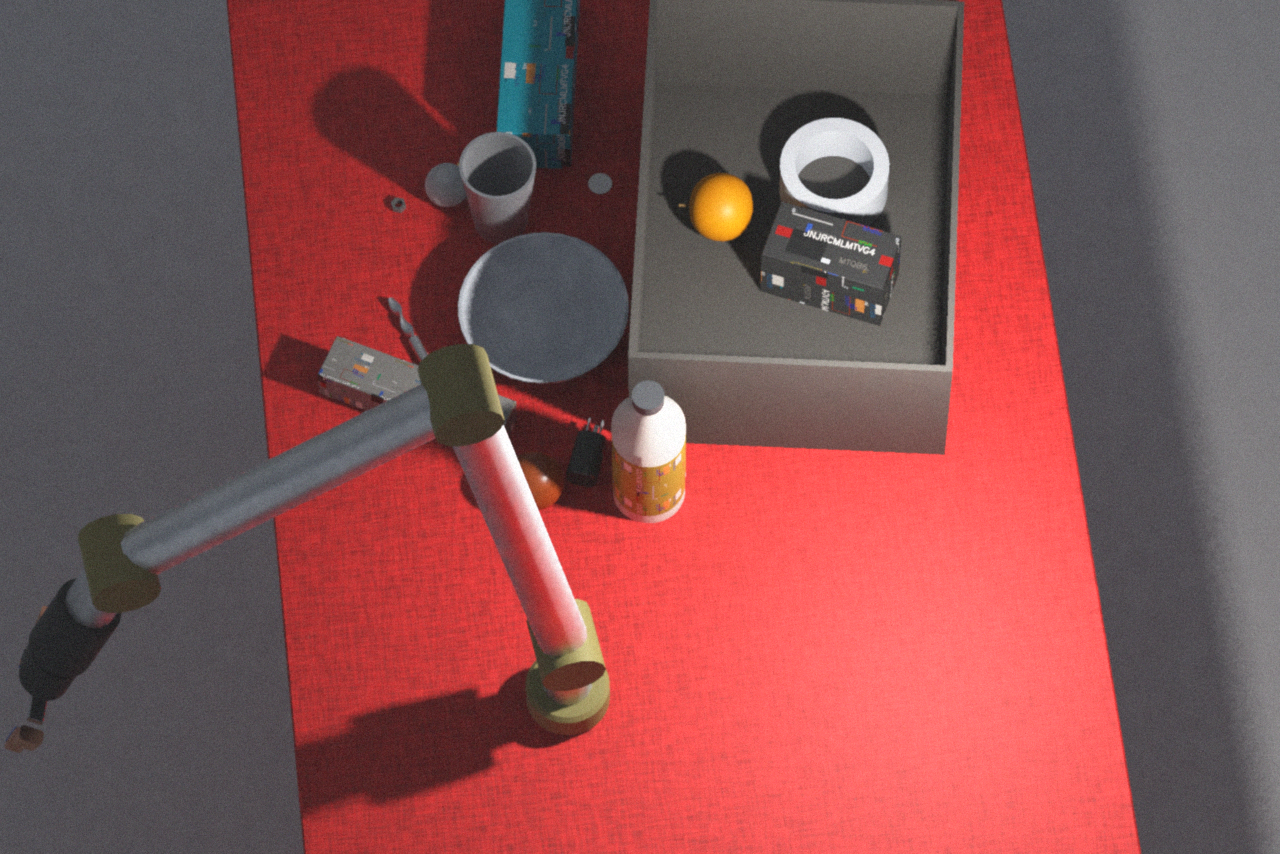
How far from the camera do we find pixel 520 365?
5.493 meters

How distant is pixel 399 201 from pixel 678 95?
0.296 metres

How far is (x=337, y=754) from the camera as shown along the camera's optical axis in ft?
17.445

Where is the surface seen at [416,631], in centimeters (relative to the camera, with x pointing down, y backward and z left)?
(19.1, -537.4, 20.9)

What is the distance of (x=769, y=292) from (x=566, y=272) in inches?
7.73

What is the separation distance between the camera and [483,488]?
4872 mm

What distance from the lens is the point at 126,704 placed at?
626.9 centimetres

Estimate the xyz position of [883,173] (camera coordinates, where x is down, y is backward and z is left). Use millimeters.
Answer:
(-244, -5538, -235)

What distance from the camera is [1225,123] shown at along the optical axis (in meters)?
6.596

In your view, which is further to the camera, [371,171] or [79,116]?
[79,116]

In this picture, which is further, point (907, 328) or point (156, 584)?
point (907, 328)

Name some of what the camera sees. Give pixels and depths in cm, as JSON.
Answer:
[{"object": "cup", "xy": [498, 184], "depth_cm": 556.2}, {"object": "charger", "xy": [587, 456], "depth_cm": 542.5}]

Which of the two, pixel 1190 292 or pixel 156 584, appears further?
pixel 1190 292

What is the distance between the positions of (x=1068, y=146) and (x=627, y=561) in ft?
4.450

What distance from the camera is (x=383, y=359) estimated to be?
546.2 cm

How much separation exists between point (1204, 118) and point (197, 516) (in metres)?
2.085

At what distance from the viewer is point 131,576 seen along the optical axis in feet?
15.923

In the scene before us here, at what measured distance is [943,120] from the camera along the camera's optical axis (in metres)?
5.620
